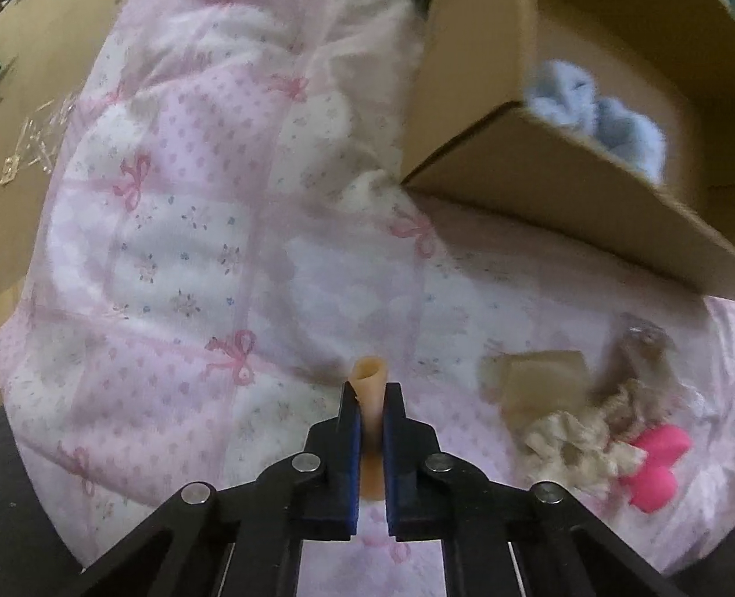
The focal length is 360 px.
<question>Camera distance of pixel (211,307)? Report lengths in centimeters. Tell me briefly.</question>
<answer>The depth of pixel (211,307) is 13.0 cm.</answer>
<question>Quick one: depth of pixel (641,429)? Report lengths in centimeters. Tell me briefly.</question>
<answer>Measured from the camera, pixel (641,429) is 14.3 cm away.</answer>
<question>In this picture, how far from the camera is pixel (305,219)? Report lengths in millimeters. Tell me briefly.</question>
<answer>From the lens, pixel (305,219) is about 135 mm away.</answer>
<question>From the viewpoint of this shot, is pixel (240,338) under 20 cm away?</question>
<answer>yes</answer>
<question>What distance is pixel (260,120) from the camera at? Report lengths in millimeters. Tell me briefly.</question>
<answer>Pixel (260,120) appears at a camera distance of 133 mm.</answer>
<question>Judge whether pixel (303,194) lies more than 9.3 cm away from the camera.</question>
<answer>yes</answer>
